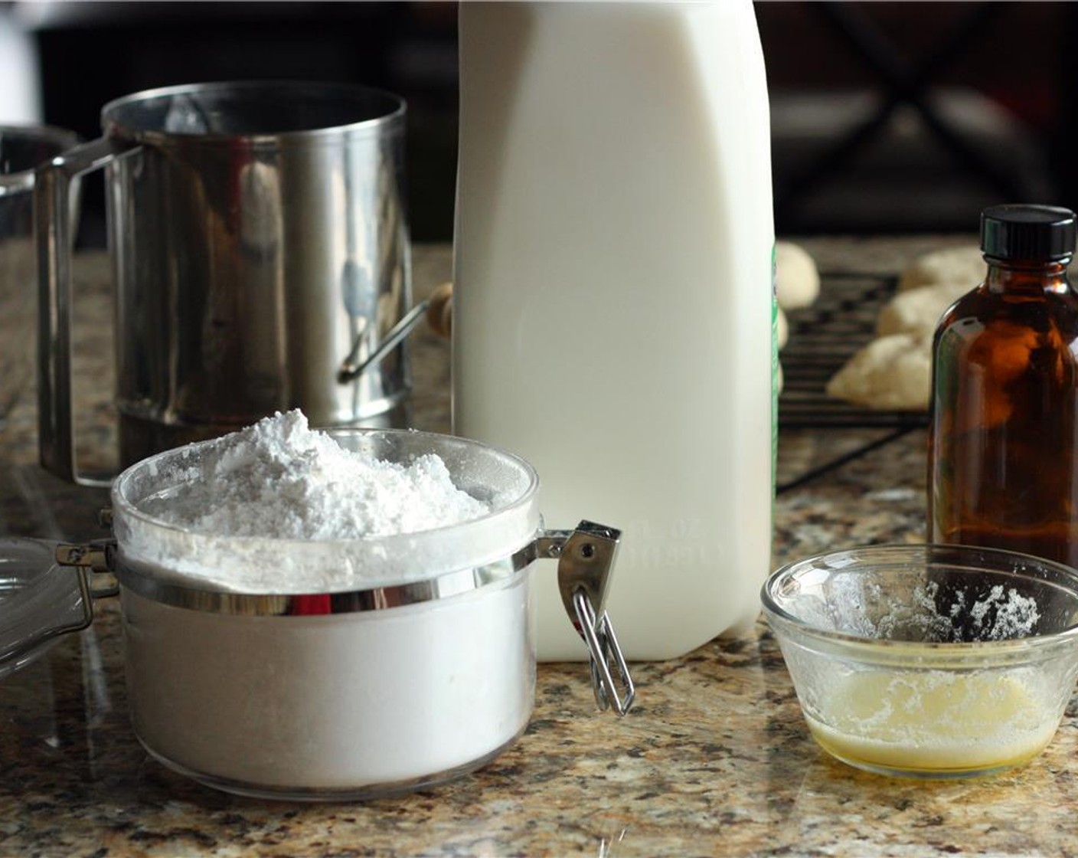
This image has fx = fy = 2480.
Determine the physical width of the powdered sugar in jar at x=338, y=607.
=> Roughly 3.9 inches.
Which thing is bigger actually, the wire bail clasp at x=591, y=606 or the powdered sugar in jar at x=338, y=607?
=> The powdered sugar in jar.
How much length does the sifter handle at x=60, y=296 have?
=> Roughly 4.5 inches.
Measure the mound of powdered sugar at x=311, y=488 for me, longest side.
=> Roughly 3.7 inches.
